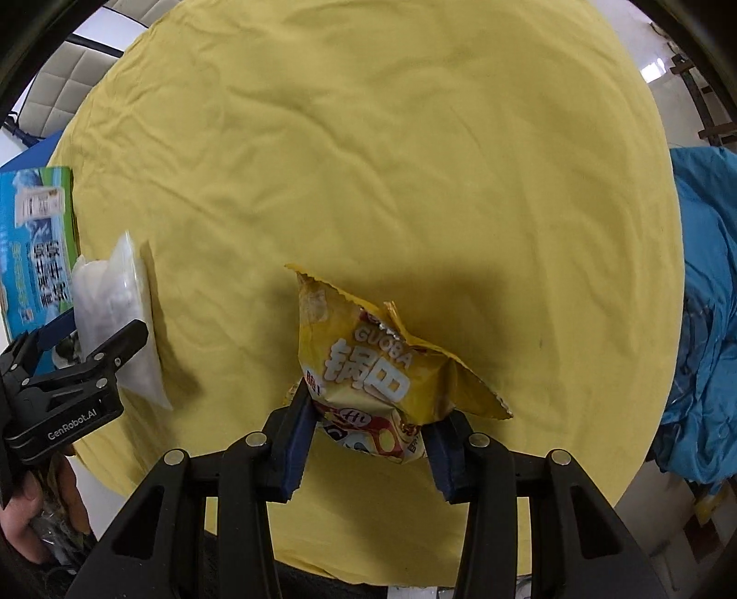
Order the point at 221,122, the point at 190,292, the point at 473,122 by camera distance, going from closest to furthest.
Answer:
1. the point at 473,122
2. the point at 221,122
3. the point at 190,292

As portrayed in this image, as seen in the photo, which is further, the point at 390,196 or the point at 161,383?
the point at 161,383

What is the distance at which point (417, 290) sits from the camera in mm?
143

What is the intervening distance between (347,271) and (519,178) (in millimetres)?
103

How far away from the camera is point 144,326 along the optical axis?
171 mm

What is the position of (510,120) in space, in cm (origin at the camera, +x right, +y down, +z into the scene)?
(7.4, -9.9, 10.7)

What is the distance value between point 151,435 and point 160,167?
0.875 ft

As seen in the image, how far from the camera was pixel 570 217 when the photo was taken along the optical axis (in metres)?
0.11

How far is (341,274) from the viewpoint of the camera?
0.496 feet

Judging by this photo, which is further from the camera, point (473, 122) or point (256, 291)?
point (256, 291)

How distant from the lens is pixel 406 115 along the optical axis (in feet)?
0.40

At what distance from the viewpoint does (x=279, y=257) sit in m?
0.16

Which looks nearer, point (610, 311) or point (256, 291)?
point (610, 311)

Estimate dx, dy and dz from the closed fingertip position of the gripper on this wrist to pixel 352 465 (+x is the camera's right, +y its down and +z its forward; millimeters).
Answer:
(-11, 72, 52)

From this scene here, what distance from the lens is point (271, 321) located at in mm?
171

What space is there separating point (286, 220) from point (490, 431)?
175mm

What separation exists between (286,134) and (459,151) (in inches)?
3.86

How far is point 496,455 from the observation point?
0.06m

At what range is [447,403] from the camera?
0.263ft

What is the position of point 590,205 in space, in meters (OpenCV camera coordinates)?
(0.117, -0.056, 0.106)

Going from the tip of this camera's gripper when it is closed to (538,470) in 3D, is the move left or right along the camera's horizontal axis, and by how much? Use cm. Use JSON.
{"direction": "right", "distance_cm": 4.6}

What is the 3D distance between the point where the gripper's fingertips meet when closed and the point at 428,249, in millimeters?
74

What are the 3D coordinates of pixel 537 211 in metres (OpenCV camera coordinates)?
(0.085, -0.050, 0.117)

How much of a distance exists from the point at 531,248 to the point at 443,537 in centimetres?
23.8

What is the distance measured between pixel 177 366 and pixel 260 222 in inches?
5.75

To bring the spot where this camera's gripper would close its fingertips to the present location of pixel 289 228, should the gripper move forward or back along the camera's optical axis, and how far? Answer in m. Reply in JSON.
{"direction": "forward", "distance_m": 0.023}

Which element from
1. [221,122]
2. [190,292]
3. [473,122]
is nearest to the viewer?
[473,122]
